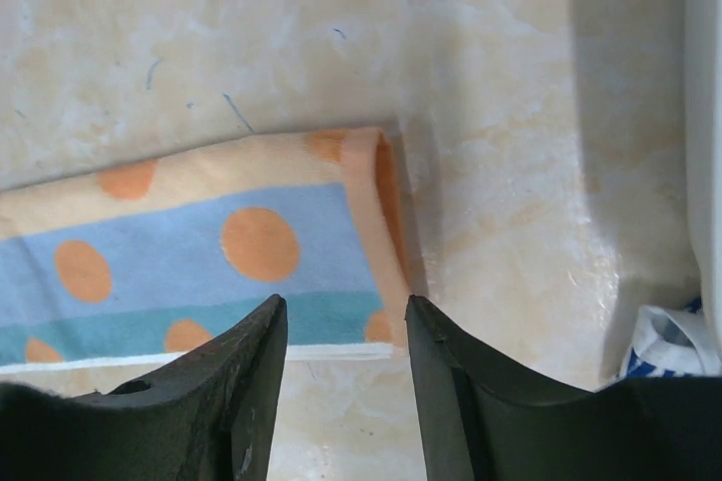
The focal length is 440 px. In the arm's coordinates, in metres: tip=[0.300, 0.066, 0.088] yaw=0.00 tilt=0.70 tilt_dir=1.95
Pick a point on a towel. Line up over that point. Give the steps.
Towel: pixel (111, 263)
Where the gripper would land: (390, 257)
Offset right in the image ≈ -0.179 m
Offset up in the image ≈ -0.020 m
Image right, in the arm's axes = (cos(yaw), sin(yaw)) = (cos(0.00), sin(0.00)) = (1.000, 0.000)
Image up, in the arm's axes = (-sin(yaw), cos(yaw)) = (0.000, 1.000)
Move = offset right * image right + offset up * image up = -0.179 * (1.000, 0.000) + (-0.020) * (0.000, 1.000) = (-0.179, -0.020) m
New position = tip + move = (0.300, 0.066) + (-0.179, -0.020) = (0.121, 0.046) m
Distance to move = sqrt((-0.179)^2 + (-0.020)^2) = 0.180 m
Lined up before moving (within 0.02 m)? 0.180 >= 0.02, so no
